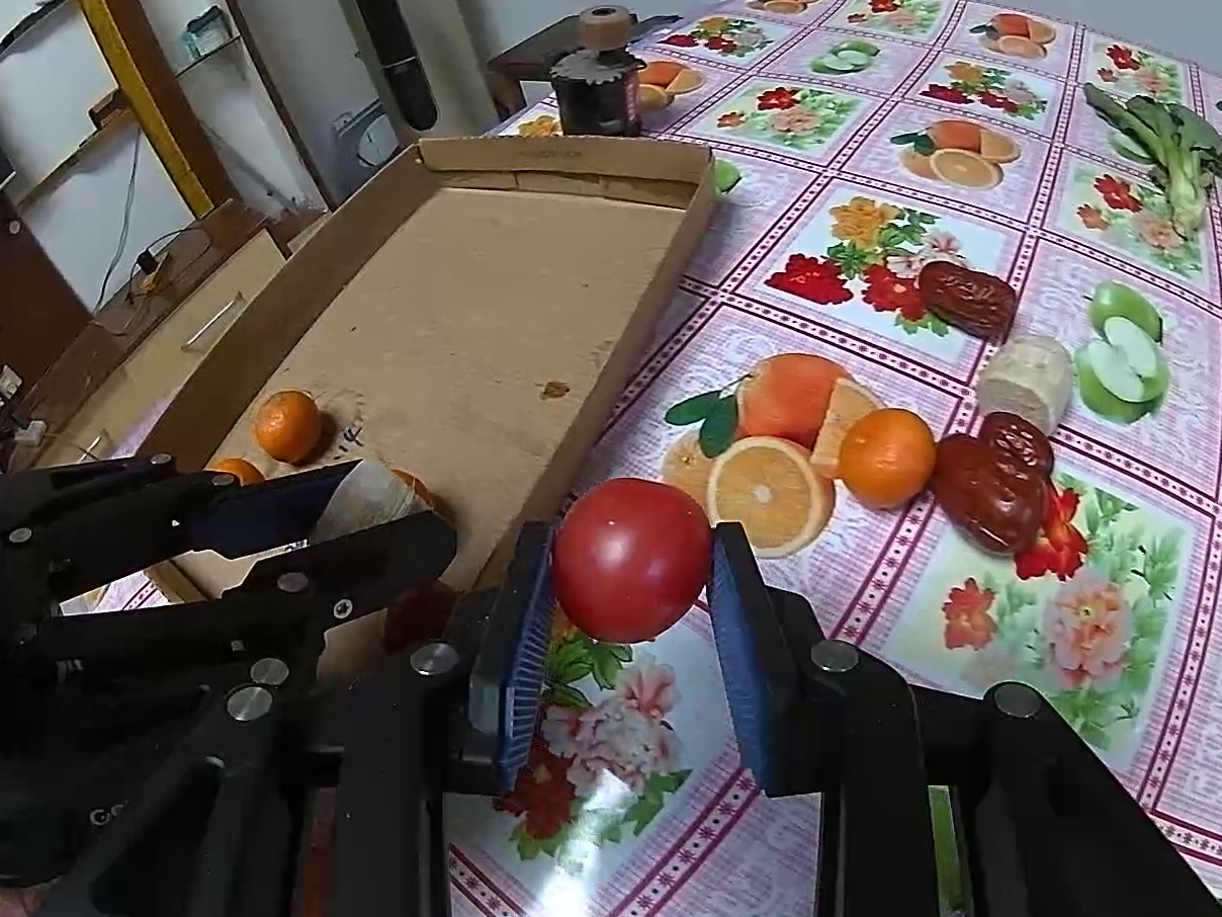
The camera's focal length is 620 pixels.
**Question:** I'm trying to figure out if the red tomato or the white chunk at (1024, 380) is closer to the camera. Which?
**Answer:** the red tomato

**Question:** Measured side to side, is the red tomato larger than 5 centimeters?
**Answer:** no

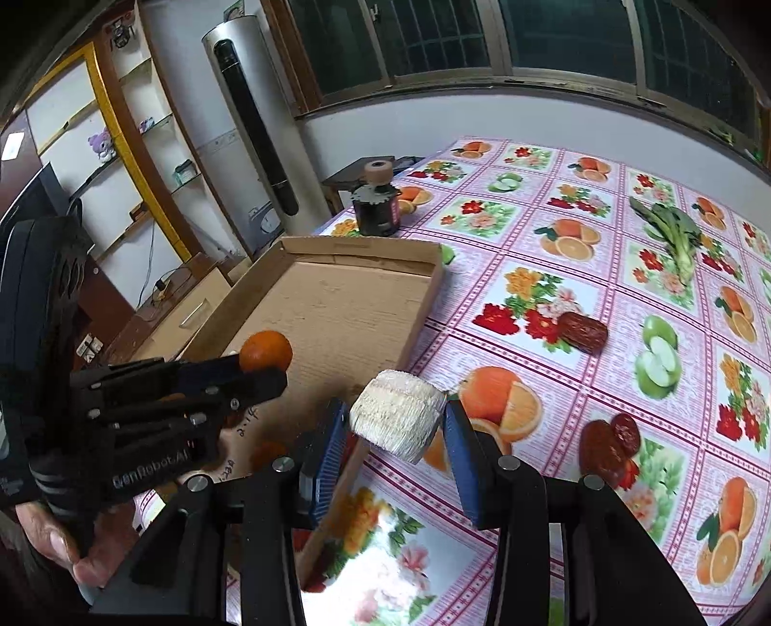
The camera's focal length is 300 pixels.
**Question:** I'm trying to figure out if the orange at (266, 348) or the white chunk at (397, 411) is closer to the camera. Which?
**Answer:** the white chunk

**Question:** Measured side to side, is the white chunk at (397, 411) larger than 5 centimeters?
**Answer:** no

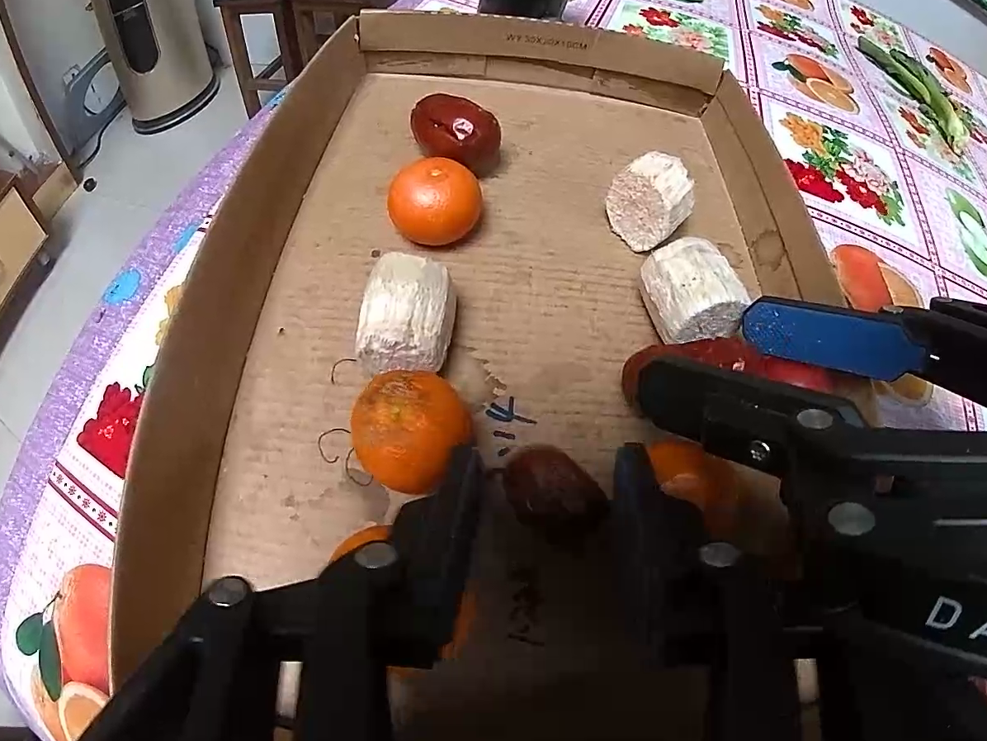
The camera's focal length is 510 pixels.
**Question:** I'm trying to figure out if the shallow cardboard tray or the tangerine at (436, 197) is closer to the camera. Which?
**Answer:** the shallow cardboard tray

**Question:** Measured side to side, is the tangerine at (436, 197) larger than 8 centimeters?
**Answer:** no

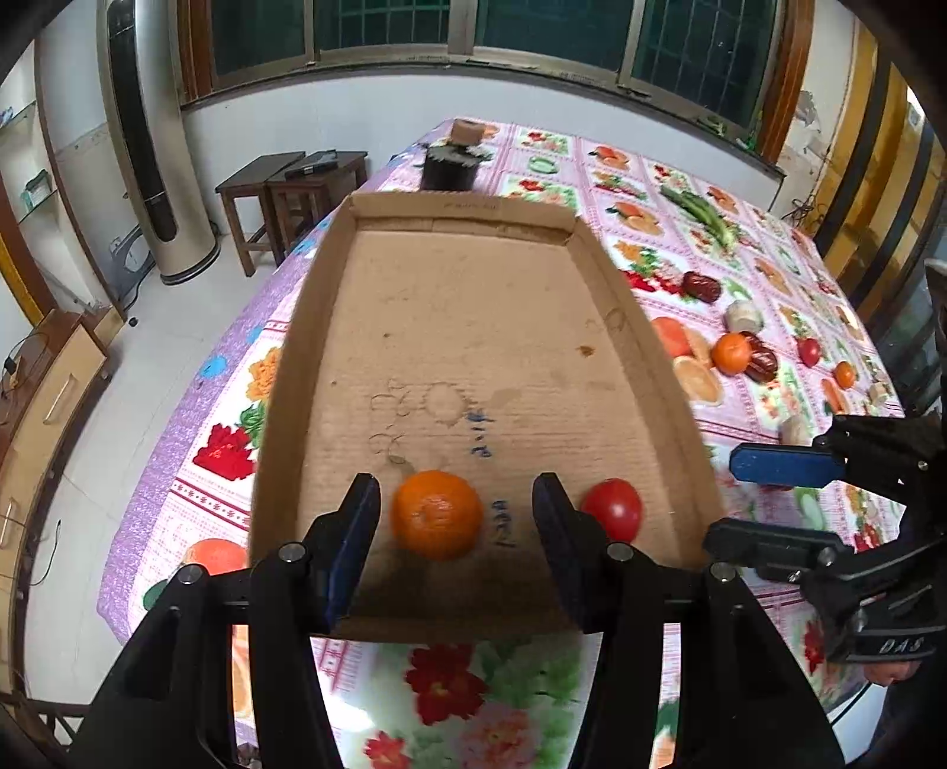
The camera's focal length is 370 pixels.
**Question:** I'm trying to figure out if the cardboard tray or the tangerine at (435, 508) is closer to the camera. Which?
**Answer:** the tangerine

